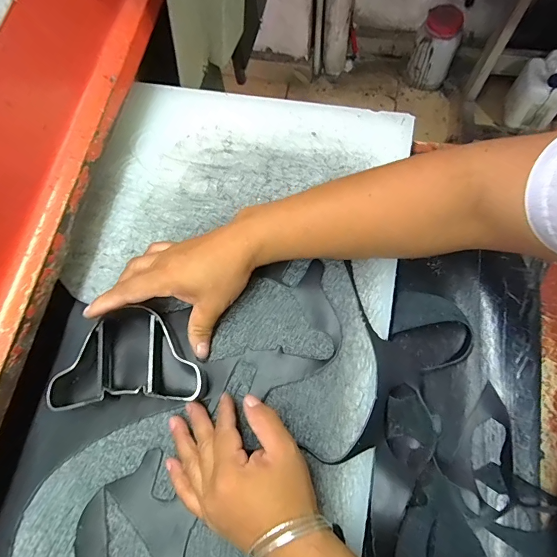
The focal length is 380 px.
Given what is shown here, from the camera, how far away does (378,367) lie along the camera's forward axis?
1.179 feet

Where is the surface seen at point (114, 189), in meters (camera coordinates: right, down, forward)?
(-0.188, -0.101, 0.446)

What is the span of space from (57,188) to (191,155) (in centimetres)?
15.2

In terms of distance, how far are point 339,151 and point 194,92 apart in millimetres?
200

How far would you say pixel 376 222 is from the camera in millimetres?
329

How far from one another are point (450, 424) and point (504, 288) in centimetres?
15.0

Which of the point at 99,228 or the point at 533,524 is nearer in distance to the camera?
the point at 533,524

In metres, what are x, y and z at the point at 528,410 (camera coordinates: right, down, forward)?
(0.231, 0.122, 0.348)

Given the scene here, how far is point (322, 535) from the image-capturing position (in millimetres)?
275

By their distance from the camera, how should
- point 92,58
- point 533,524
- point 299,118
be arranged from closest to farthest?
1. point 533,524
2. point 92,58
3. point 299,118

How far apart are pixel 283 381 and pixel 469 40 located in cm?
191.7

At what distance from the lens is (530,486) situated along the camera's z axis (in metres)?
0.327

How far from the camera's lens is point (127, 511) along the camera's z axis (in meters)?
0.332

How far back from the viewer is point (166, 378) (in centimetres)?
36.0

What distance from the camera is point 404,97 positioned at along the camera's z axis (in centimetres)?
178.7

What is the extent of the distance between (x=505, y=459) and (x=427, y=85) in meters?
1.832

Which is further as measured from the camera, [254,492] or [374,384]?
[374,384]

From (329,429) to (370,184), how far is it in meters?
0.220

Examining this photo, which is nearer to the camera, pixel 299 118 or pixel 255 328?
pixel 255 328

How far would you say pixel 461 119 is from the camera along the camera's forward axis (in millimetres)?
1685

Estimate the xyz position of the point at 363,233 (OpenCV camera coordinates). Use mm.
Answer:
(75, -39, 336)

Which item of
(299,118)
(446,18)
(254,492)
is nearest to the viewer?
(254,492)

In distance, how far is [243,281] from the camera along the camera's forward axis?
0.348 meters
